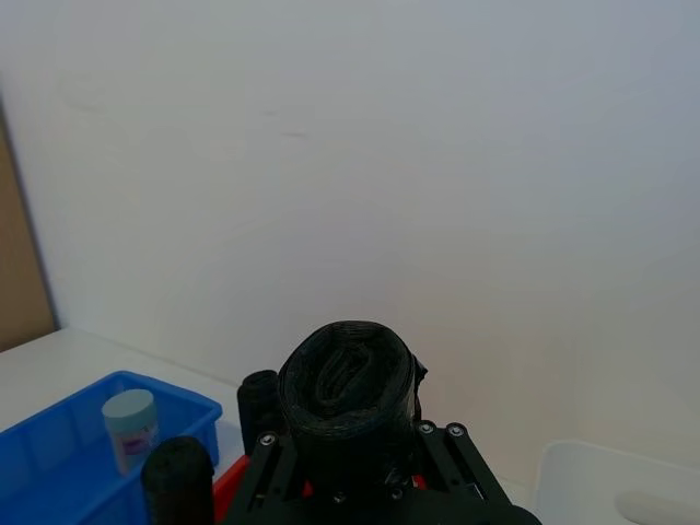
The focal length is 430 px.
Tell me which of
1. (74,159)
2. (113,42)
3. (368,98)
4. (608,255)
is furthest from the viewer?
(74,159)

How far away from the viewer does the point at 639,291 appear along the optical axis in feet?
1.11

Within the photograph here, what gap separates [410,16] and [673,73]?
201 mm

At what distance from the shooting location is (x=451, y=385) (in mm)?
448

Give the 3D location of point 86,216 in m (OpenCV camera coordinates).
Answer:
(-0.417, -0.075, 0.682)

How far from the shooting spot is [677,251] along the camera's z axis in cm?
31.8

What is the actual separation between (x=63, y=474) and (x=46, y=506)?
0.04 m

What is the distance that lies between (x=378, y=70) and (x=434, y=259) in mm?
184

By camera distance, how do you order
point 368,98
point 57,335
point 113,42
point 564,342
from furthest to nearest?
point 57,335 > point 113,42 > point 368,98 > point 564,342

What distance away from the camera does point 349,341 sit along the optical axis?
0.13 meters

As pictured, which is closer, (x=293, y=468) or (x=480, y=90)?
(x=293, y=468)

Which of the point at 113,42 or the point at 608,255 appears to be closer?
the point at 608,255

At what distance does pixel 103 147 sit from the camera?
0.61m

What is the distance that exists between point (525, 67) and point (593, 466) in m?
0.32

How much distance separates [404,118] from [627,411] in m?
0.32

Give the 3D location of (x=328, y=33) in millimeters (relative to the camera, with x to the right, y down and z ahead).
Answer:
(-19, -219, 408)

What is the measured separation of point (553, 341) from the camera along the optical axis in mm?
383

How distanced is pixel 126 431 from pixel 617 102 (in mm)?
528

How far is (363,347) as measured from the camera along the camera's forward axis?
5.16 inches

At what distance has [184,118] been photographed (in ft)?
1.73

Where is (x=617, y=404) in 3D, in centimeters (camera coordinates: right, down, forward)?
(23.3, 12.3, 37.0)

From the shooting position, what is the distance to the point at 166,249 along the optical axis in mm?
612

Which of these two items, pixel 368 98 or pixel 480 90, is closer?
pixel 480 90
